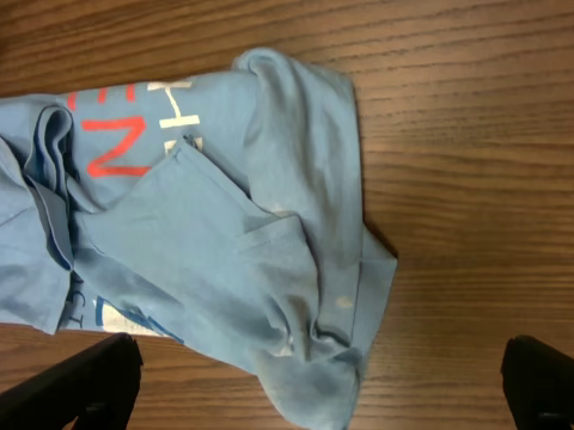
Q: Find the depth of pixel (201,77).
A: About 25 centimetres
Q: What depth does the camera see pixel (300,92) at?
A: About 22 centimetres
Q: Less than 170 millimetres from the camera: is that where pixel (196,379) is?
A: No
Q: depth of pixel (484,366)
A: About 25 centimetres
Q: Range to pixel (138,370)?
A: About 10 centimetres
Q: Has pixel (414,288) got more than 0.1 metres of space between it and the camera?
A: Yes
